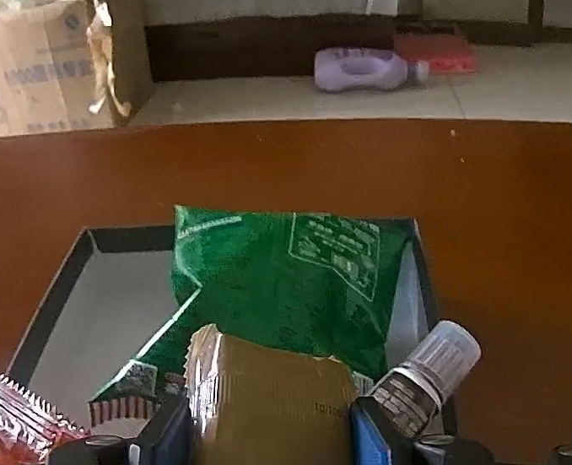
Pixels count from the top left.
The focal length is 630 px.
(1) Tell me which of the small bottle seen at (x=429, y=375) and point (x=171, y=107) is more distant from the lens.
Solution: Point (x=171, y=107).
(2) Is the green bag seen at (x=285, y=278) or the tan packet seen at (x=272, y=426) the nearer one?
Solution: The tan packet.
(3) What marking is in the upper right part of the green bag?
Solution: An outlined box of pale text
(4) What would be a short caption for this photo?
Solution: Gripper holding a packet over a tray
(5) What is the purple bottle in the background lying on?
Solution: The tiled floor
